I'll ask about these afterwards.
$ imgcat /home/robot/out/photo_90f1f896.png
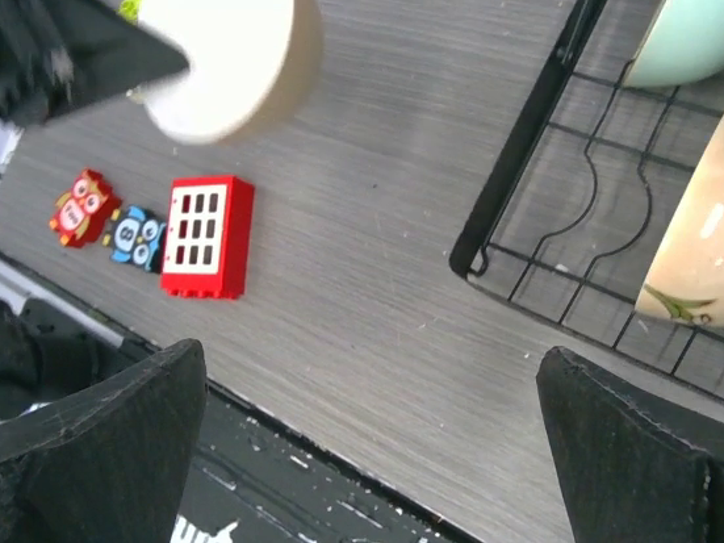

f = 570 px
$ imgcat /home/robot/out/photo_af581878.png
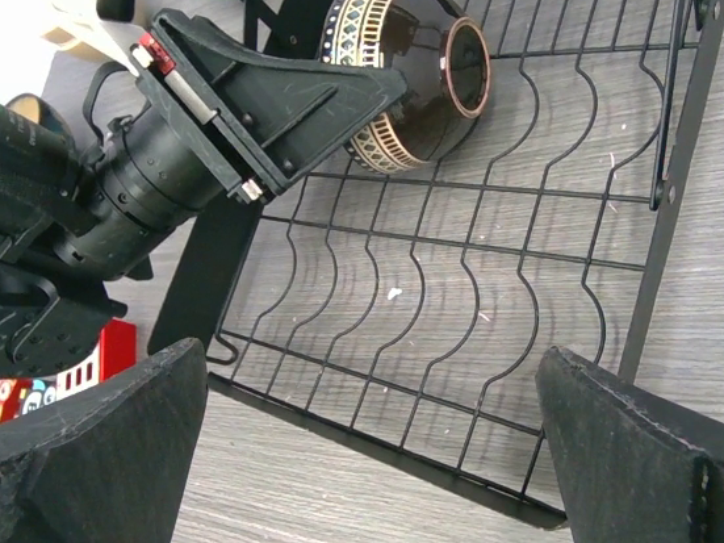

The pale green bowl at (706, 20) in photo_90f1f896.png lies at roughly 28.0 cm from the camera.
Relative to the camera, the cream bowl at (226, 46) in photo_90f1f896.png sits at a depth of 32.1 cm.
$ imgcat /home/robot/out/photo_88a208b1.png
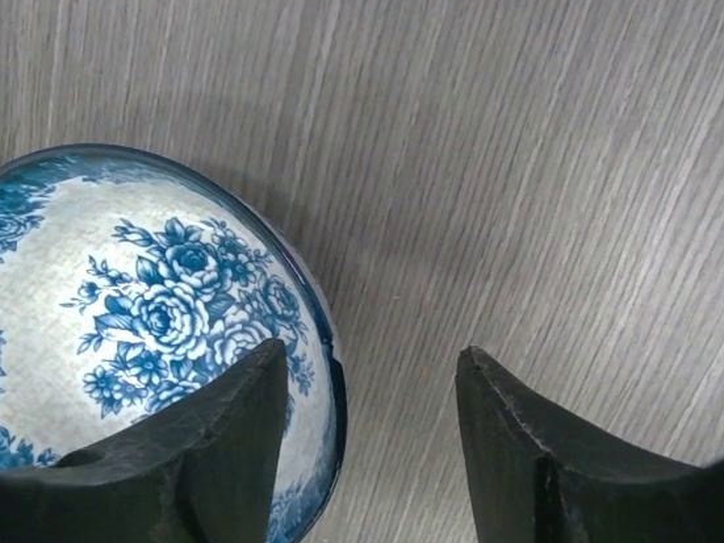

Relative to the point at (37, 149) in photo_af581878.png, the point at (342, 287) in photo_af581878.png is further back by 12.4 cm.
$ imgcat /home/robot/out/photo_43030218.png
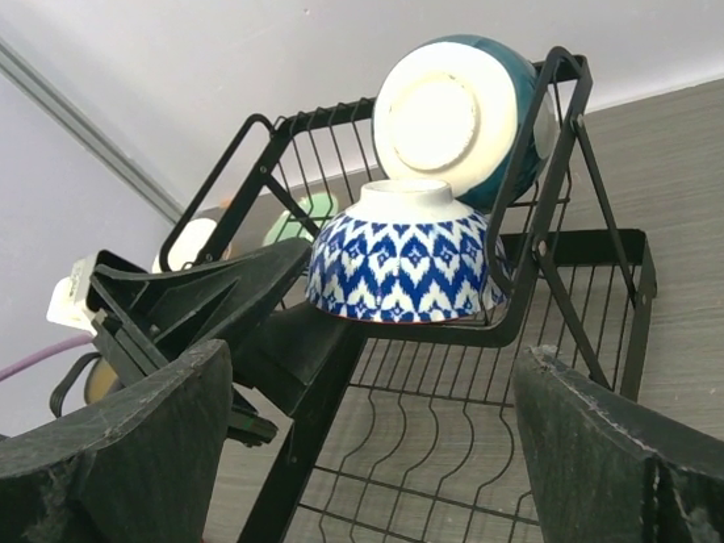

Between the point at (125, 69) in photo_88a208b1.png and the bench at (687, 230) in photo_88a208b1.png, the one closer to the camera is the bench at (687, 230) in photo_88a208b1.png.
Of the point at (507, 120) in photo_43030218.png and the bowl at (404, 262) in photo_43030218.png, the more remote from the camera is the point at (507, 120) in photo_43030218.png.
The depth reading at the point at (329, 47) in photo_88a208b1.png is 16.9 cm.
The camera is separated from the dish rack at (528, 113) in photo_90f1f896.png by 34.8 cm.
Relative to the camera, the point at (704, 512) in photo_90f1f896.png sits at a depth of 7.2 cm.
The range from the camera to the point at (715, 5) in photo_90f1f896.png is 27.6 cm.
